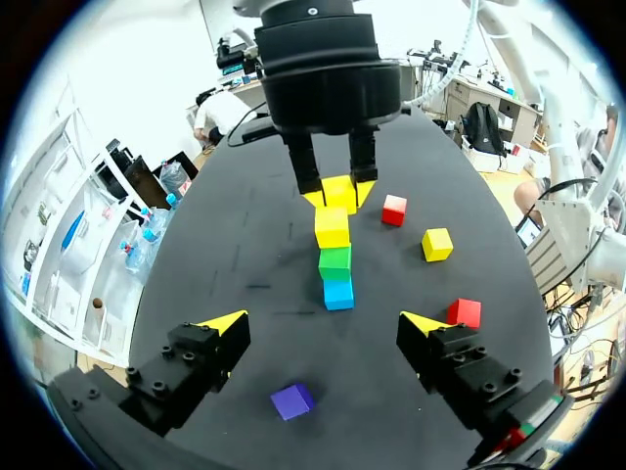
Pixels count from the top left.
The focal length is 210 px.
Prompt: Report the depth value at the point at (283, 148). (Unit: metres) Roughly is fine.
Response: 0.46

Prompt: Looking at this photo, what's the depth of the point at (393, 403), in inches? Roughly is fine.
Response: 6

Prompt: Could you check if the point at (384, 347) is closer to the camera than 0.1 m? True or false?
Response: False.

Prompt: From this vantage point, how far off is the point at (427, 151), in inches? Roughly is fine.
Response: 15

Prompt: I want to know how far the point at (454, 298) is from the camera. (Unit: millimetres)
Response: 207

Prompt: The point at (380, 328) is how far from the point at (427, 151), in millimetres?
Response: 383

